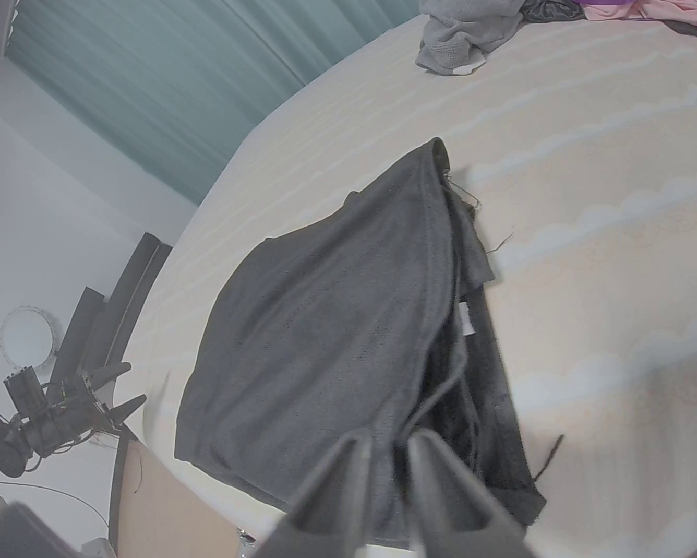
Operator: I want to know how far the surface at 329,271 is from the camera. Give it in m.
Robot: roughly 0.203 m
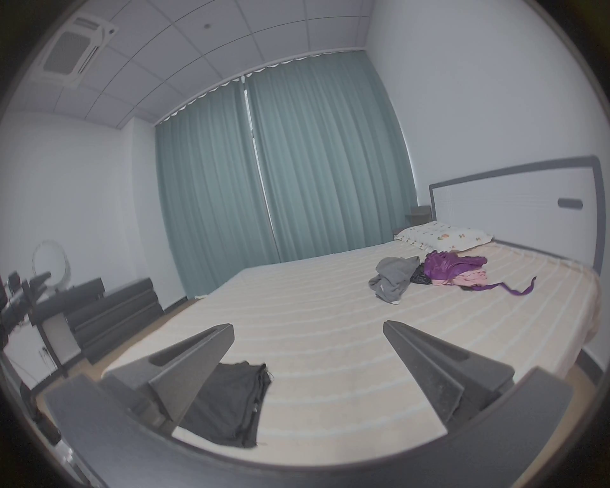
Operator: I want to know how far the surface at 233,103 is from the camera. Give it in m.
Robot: roughly 1.584 m
